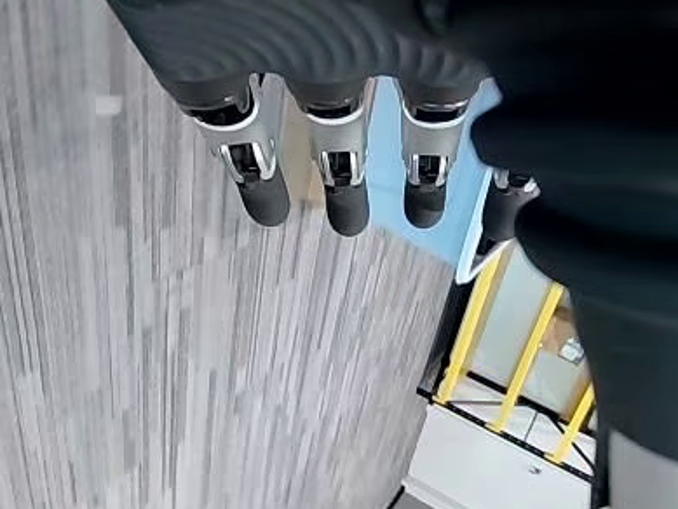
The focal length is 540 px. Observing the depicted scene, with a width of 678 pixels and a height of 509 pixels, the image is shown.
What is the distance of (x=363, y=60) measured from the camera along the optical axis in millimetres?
88

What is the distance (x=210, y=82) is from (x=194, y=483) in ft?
4.174

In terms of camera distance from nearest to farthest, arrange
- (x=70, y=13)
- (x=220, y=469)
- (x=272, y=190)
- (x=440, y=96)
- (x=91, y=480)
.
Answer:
(x=440, y=96), (x=272, y=190), (x=70, y=13), (x=91, y=480), (x=220, y=469)

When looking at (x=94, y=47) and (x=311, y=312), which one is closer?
(x=94, y=47)

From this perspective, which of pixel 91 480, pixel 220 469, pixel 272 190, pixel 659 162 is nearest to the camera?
pixel 659 162

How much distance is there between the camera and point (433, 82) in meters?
0.103

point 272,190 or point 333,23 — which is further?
point 272,190

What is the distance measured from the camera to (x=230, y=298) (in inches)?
41.36

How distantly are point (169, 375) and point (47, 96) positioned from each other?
522 millimetres

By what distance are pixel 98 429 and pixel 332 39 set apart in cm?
94.8

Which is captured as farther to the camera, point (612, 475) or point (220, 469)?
point (220, 469)

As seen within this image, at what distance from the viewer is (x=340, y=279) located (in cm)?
144.0

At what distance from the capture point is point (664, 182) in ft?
0.165

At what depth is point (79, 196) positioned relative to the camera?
0.704 metres

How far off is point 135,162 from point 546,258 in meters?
0.756

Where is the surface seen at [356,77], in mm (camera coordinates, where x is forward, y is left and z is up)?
(93, -3, 28)

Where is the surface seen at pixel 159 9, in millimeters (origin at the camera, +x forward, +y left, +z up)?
(84, 25, 34)

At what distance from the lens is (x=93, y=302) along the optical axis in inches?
30.79

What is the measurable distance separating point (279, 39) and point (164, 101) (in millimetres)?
720

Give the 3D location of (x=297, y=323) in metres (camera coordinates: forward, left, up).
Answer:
(1.320, 0.101, -0.168)

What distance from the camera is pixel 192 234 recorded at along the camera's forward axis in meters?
0.896

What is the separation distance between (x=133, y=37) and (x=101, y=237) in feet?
2.356

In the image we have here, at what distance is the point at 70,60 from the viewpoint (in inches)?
24.94
